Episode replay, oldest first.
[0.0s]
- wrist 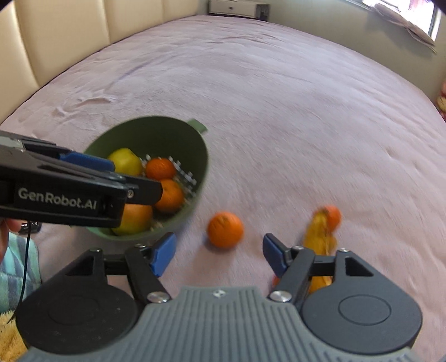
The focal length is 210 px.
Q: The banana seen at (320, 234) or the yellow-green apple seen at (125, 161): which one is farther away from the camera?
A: yellow-green apple
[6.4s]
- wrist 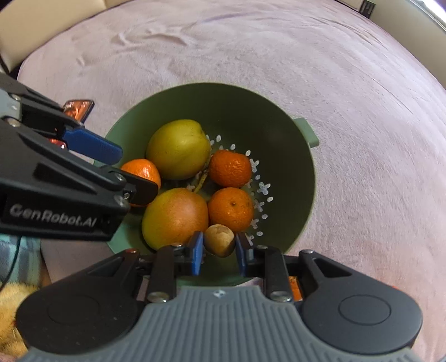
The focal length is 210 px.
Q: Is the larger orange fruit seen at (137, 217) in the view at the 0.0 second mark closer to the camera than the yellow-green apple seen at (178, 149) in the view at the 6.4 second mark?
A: nope
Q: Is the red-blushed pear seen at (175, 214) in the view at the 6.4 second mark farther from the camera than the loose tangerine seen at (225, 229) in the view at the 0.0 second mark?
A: nope
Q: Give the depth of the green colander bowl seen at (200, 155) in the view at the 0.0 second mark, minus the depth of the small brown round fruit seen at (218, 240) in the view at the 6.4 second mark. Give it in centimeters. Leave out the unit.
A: 13.9
